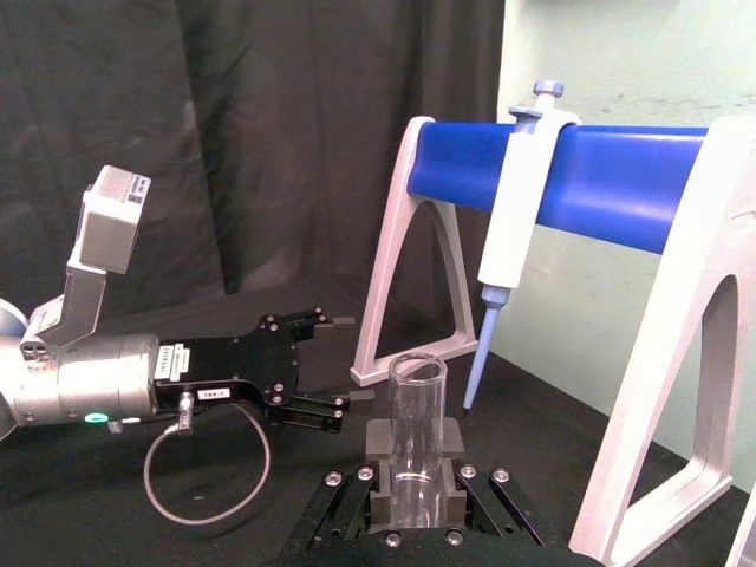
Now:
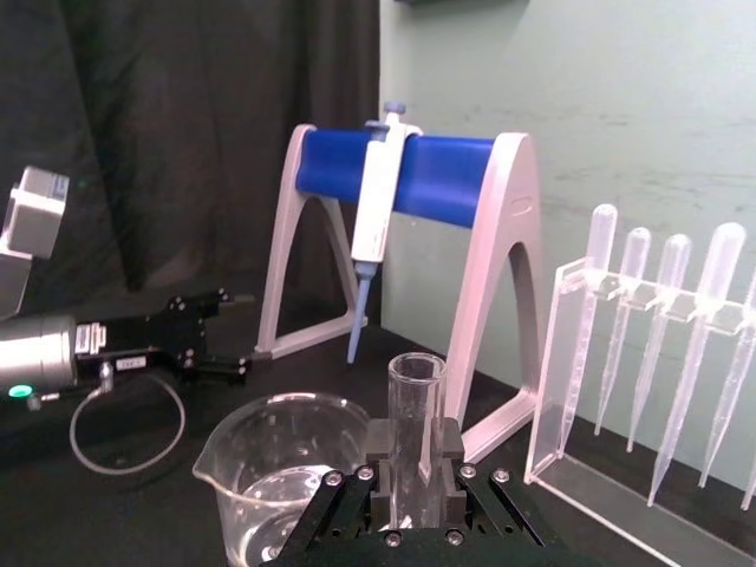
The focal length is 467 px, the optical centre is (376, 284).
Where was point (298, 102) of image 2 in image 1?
[407, 97]
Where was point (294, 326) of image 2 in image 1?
[396, 347]
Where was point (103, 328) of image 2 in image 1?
[186, 351]
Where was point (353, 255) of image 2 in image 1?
[482, 277]
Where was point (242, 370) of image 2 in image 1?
[338, 413]
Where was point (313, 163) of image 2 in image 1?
[430, 161]
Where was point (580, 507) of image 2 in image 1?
out of view
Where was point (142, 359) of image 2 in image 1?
[226, 390]
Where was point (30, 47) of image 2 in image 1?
[145, 45]
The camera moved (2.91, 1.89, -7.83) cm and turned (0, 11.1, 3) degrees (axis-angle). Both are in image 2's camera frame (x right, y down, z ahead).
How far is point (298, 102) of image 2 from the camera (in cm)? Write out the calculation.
Same point in image 1: (407, 97)
Lens distortion: small
With the camera's turn undone = (407, 97) rotated by (0, -11.1, -3) degrees = (306, 97)
Disparity in x = 306 − 298 = 8 px, too small to triangulate
Depth by eye ≈ 83.3 cm
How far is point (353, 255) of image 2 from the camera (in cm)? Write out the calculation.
Same point in image 1: (482, 277)
Lens distortion: small
With the camera's turn undone = (482, 277) rotated by (0, -11.1, -3) degrees = (389, 274)
Disparity in x = 389 − 353 = 36 px
Pixels from centre = 389 − 376 = 13 px
Depth = (focal length × move right − pixels from centre × move ahead) ÷ disparity = (467 × 2.91 − 13 × (-7.83)) ÷ 36 = (1358.97 − (-101.79)) ÷ 36 = 1460.76 ÷ 36 = 40.6 cm
